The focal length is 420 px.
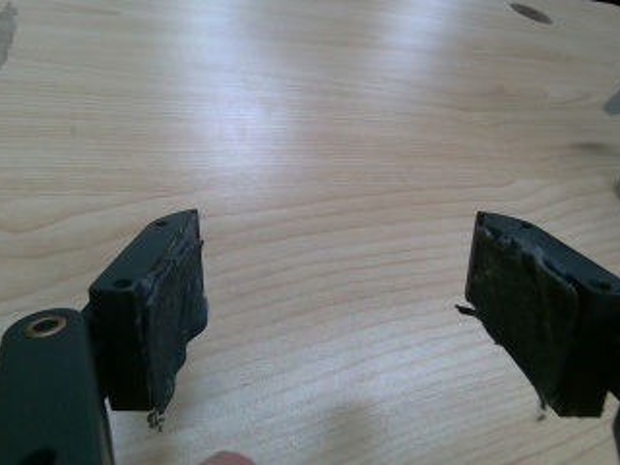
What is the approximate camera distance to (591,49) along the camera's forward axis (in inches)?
17.01

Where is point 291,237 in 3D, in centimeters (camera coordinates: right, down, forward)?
(-0.7, 0.2, 15.6)

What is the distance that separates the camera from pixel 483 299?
97 millimetres

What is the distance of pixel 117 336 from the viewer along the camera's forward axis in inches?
2.57

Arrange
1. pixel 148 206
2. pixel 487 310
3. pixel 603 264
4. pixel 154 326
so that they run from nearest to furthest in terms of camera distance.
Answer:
pixel 154 326
pixel 487 310
pixel 148 206
pixel 603 264

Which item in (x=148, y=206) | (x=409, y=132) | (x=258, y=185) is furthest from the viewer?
(x=409, y=132)

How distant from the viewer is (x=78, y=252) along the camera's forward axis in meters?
0.13

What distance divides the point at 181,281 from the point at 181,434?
0.152ft

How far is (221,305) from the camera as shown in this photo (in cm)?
12.9

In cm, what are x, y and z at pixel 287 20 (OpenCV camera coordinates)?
(-1.5, -14.3, 28.3)

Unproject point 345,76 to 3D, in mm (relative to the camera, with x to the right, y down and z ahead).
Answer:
(21, -93, 251)

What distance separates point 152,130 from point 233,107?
43 mm

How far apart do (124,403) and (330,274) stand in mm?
90

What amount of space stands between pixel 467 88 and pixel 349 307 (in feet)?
0.69

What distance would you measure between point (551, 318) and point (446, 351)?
70 mm

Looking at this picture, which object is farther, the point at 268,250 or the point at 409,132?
the point at 409,132

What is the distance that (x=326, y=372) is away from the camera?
0.12 metres

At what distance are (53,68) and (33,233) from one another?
0.319 feet

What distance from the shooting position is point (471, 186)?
0.21m

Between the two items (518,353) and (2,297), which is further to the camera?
(2,297)

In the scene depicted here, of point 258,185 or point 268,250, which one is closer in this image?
point 268,250

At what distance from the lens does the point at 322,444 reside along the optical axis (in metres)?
0.11

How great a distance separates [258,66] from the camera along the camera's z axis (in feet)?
0.76
